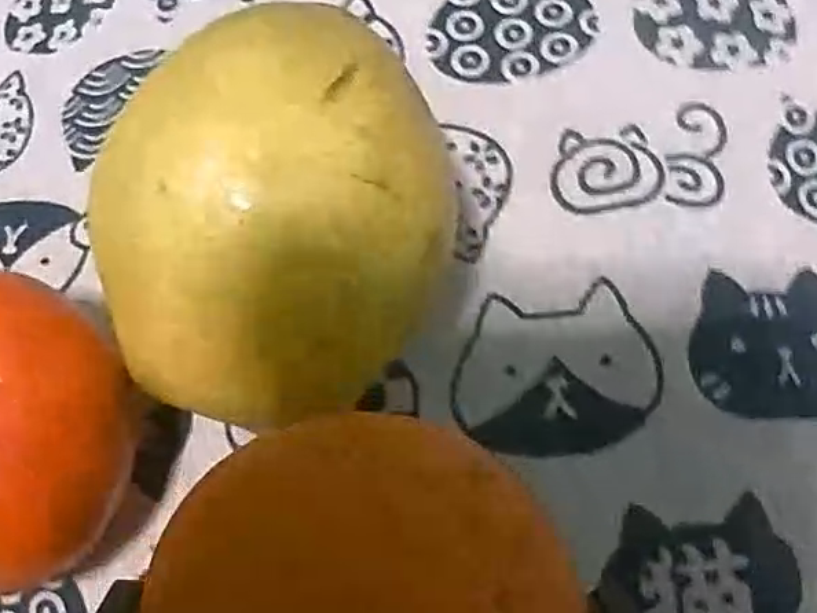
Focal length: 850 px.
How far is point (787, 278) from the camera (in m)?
0.161
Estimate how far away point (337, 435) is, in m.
0.105
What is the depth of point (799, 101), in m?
0.169
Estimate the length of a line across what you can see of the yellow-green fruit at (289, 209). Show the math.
Physical size ≈ 6.5 cm
Edge pixels: (96, 258), (449, 169)
Apparent size = √((449 - 96)² + (258 - 169)²) = 364 px
